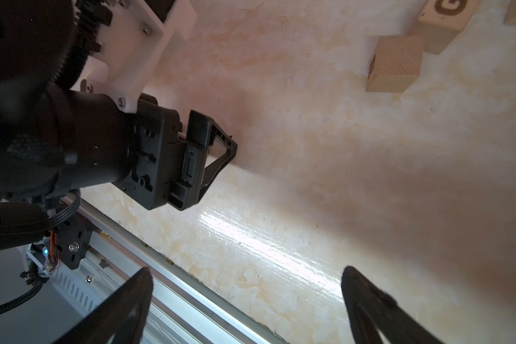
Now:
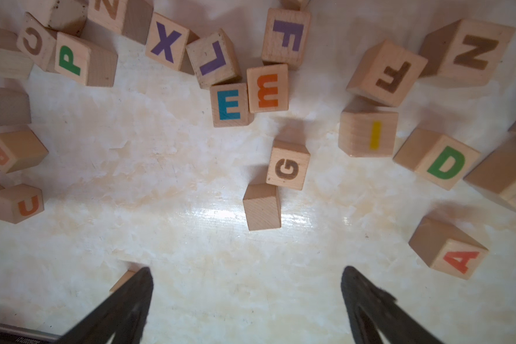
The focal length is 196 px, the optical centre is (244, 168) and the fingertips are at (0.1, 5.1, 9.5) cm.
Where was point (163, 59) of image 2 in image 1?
out of view
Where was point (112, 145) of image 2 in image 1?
[244, 6]
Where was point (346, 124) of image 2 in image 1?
out of view
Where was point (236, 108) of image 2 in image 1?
out of view
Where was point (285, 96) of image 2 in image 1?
out of view
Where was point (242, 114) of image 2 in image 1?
out of view
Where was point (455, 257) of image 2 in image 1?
out of view
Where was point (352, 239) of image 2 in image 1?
[498, 146]
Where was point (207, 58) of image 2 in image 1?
out of view
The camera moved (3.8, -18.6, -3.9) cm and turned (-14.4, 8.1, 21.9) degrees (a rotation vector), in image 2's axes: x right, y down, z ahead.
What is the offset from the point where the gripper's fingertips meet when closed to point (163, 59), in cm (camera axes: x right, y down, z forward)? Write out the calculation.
Match in image 1: out of view, so can't triangulate
Depth by eye ≈ 15.0 cm
Right of the camera ≈ -6.2 cm
Down from the camera ≈ -7.8 cm
Offset = (right, down, depth) - fingertips = (-6.2, -7.8, 15.0) - (0.1, 5.1, 9.5) = (-6.3, -12.9, 5.5) cm
Between the fingers? no
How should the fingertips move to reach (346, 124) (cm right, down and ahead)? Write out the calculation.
Match in image 1: out of view, so can't triangulate
Depth by eye ≈ 15.2 cm
Right of the camera ≈ 7.9 cm
Down from the camera ≈ -3.1 cm
Offset = (right, down, depth) - fingertips = (7.9, -3.1, 15.2) - (0.1, 5.1, 9.5) = (7.8, -8.2, 5.7) cm
Between the fingers? no
